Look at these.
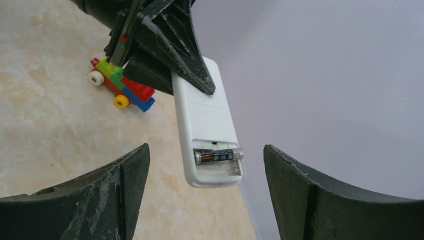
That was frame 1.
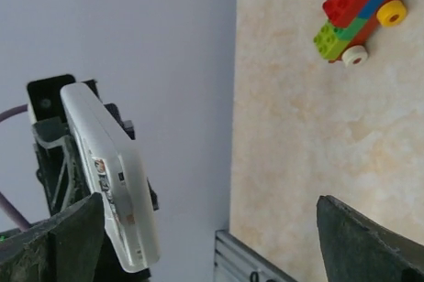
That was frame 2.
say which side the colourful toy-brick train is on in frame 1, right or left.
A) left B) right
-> A
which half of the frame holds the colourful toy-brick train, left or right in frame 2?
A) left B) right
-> B
